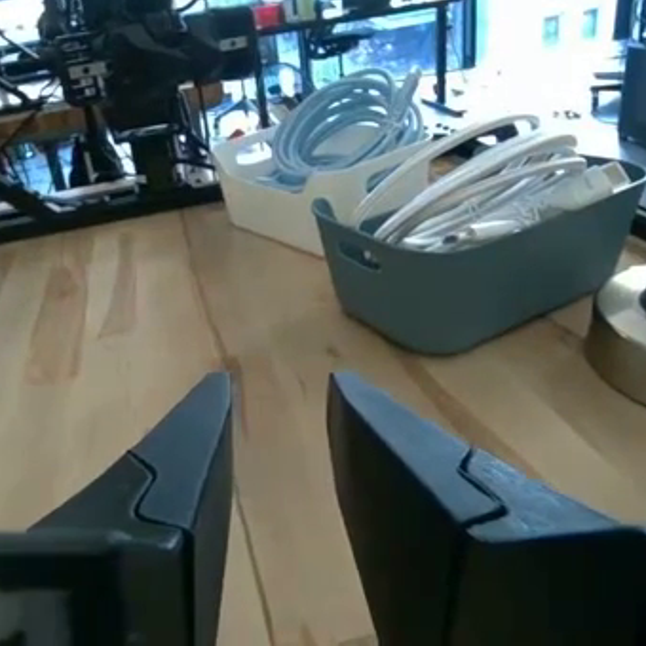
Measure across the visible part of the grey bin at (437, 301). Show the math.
Physical size ≈ 19.1 cm
Edge pixels: (333, 283), (621, 247)
Size in pixels = √((621 - 333)² + (283 - 247)²) = 290 px
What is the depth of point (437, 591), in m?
0.069
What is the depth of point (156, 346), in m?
0.453
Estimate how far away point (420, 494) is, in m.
0.072
